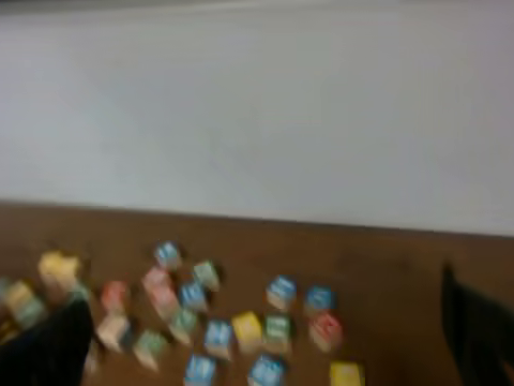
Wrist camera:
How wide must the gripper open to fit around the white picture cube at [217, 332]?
The white picture cube at [217, 332] measures 3.6 cm across.

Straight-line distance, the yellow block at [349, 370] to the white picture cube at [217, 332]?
distance from the yellow block at [349, 370] to the white picture cube at [217, 332] is roughly 16.5 cm

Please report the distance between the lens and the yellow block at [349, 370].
The yellow block at [349, 370] lies at roughly 39.0 cm from the camera.

